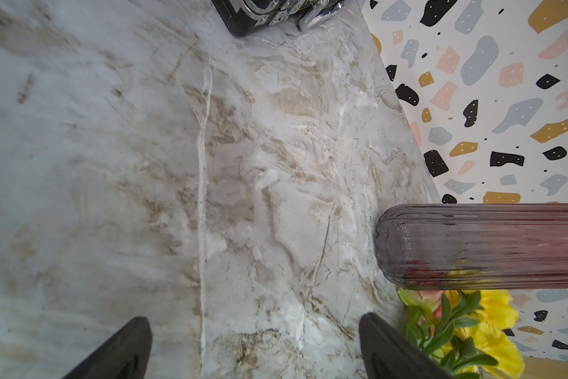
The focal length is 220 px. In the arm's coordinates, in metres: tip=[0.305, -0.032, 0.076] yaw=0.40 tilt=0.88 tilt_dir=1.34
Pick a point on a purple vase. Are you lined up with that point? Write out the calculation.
Purple vase: at (472, 245)
Going straight down, the gripper lands at: (197, 298)
Offset right in the picture ≈ 0.240 m
Offset up in the picture ≈ 0.033 m
Picture right, in the arm's axes = (cos(yaw), sin(yaw)) = (cos(0.40), sin(0.40)) = (0.921, 0.389)
Picture up, in the arm's axes = (-sin(yaw), cos(yaw)) = (-0.389, 0.921)
Move = offset right * picture right + offset up * picture up = 0.240 * (0.921, 0.389) + 0.033 * (-0.389, 0.921) = (0.208, 0.124) m
Target = tip + move = (0.305, -0.032) + (0.208, 0.124) = (0.513, 0.092) m
Length of the move = sqrt(0.208^2 + 0.124^2) = 0.242 m
Lined up (within 0.02 m)? 0.242 >= 0.02, so no
